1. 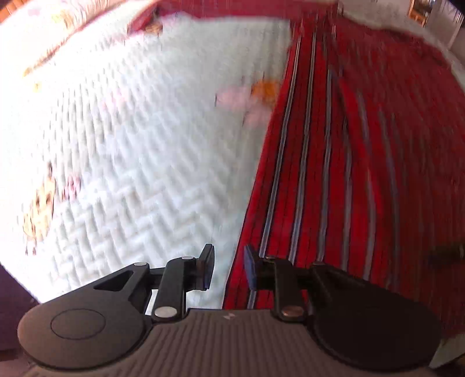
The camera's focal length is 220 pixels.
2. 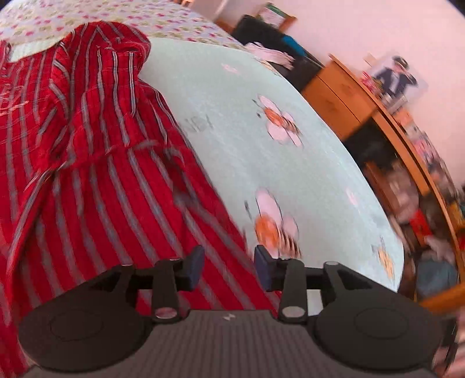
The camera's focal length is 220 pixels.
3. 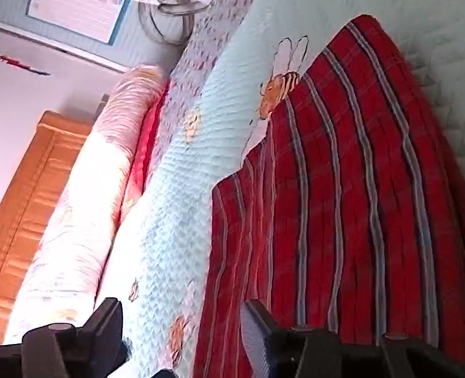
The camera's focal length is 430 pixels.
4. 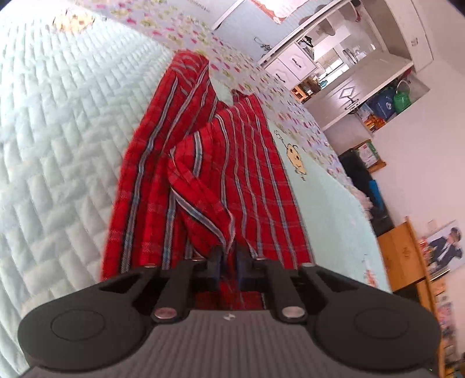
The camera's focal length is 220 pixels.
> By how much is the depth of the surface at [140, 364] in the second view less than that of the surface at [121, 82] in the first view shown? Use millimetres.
270 mm
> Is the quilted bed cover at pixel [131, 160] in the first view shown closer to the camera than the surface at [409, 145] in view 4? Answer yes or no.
yes
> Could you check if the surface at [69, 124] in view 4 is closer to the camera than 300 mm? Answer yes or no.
yes
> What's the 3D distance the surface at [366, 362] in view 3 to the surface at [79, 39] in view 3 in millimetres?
2728 mm
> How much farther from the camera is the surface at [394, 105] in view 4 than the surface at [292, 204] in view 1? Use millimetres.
1636 mm
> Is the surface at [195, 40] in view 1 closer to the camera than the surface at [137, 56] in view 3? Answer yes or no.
yes
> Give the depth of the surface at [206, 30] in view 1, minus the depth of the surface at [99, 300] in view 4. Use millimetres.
313 mm
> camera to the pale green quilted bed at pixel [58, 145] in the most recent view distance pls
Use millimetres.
129 mm
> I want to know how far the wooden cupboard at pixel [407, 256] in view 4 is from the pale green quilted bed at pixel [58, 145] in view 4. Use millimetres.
1636 mm
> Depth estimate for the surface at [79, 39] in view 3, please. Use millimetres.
2439 mm
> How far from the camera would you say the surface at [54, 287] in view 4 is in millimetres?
90 mm
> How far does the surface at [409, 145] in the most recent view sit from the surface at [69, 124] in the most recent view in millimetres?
2555 mm
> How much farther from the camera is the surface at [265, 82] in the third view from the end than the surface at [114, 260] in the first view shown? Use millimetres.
413 mm
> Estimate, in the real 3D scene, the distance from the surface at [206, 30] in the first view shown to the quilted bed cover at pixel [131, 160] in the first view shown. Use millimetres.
356 mm
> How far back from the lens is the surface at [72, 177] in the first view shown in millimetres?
235 mm
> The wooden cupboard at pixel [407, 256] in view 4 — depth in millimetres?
1034 mm
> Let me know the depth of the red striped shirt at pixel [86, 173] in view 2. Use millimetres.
190 mm
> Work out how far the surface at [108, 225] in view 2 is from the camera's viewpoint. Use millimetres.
184 mm
